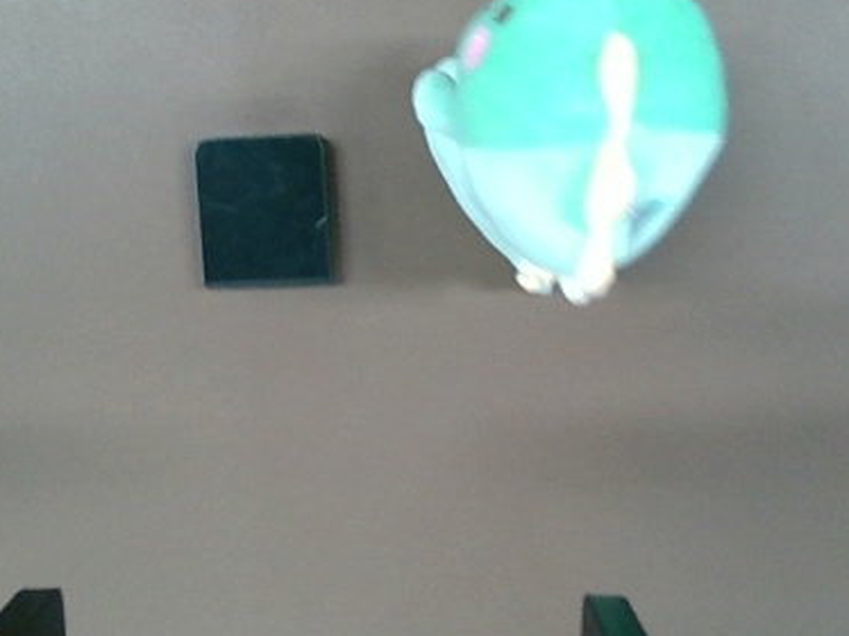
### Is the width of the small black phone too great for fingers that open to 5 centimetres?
Yes

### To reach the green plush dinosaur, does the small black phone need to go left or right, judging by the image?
right

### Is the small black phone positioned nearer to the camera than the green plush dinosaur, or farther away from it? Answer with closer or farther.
farther

